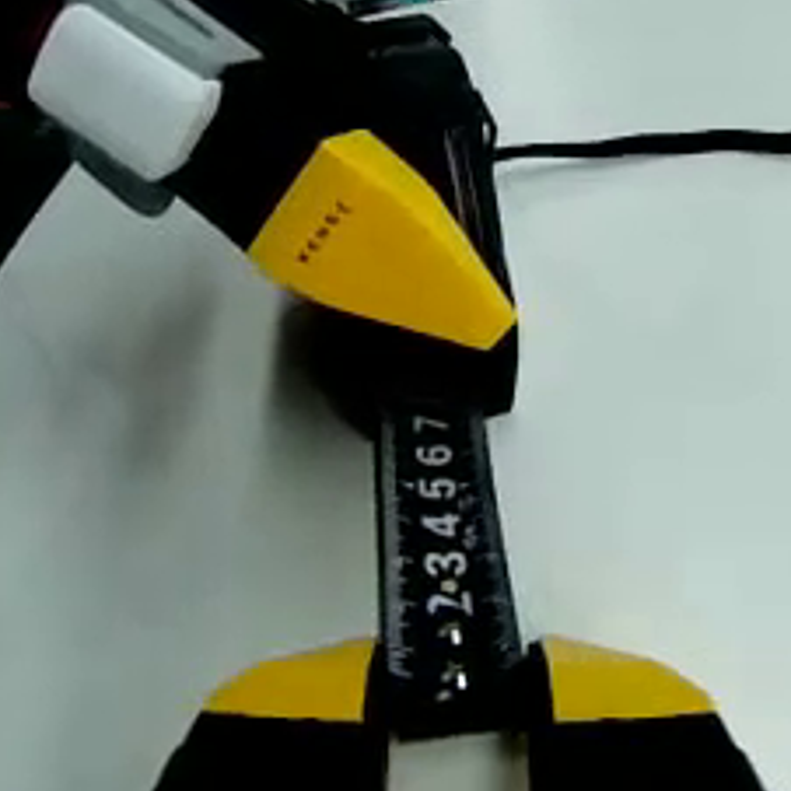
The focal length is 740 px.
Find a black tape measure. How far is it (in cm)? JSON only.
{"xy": [449, 645], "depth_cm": 11.3}
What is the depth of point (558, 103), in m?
0.327
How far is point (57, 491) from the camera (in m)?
0.180
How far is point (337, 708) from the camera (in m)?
0.083
